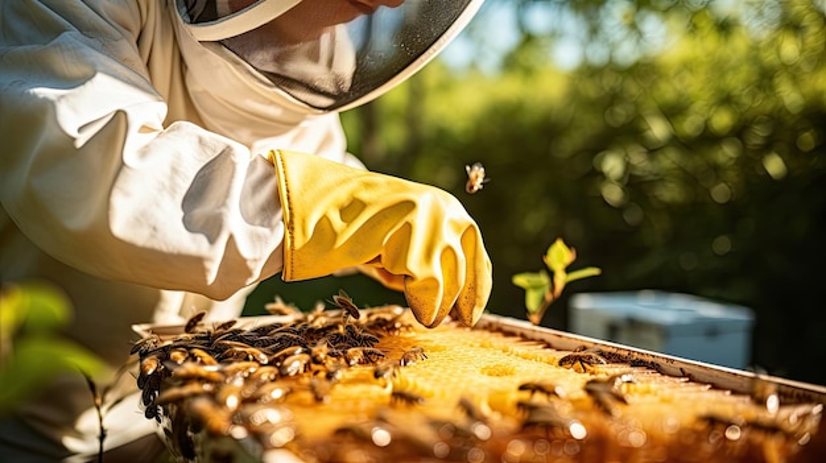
Any idea how wide the green leaf at (x=37, y=306) is, in m?
Approximately 0.030 meters

Say how far the green leaf at (x=37, y=306) is from the yellow glove at (x=383, y=235). I need it in m.
Approximately 0.411 meters

Which of these is closer to the viewer: the yellow glove or the green leaf at (x=37, y=306)?
The green leaf

